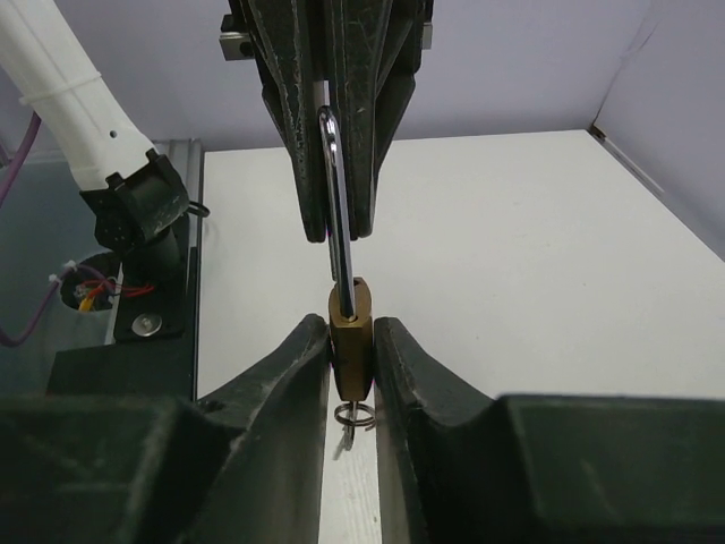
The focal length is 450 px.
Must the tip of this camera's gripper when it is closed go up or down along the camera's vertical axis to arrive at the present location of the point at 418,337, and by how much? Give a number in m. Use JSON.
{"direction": "down", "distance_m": 0.057}

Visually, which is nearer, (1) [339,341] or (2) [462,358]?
(1) [339,341]

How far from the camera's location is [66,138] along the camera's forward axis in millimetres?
379

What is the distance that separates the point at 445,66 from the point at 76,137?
0.563 meters

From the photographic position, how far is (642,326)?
0.521 metres

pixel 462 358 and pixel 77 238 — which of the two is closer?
pixel 462 358

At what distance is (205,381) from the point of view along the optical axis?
0.438 metres

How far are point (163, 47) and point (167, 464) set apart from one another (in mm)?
722

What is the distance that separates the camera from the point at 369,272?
21.78 inches

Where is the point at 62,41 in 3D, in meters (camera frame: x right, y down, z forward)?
(-0.238, -0.182, 0.352)

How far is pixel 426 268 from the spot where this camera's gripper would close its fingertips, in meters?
0.424

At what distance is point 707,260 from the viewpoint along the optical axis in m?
0.610

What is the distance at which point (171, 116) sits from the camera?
69.4 cm

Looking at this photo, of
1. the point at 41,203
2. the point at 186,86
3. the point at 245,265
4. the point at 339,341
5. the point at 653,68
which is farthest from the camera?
the point at 653,68

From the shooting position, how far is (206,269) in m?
0.539

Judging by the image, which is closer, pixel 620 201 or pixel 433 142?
pixel 620 201

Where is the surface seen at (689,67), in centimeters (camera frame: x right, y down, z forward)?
(50.0, -30.5, 66.7)

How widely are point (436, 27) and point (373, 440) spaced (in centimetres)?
60.1

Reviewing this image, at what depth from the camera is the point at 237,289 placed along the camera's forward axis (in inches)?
20.52

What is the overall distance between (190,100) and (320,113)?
25.94 inches

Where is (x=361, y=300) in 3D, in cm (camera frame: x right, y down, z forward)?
(0.1, 0.9, 11.8)

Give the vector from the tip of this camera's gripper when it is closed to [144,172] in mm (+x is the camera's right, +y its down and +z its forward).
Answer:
(-201, -109, 268)

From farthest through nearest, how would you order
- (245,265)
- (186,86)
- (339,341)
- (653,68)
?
(653,68) > (186,86) > (245,265) > (339,341)

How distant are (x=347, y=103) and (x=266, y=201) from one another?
0.542m

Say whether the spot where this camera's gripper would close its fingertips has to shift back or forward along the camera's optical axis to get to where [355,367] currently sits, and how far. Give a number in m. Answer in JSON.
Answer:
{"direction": "back", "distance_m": 0.028}

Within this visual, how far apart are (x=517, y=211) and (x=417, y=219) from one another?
0.506 ft

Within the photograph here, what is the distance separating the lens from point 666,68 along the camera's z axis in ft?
2.311
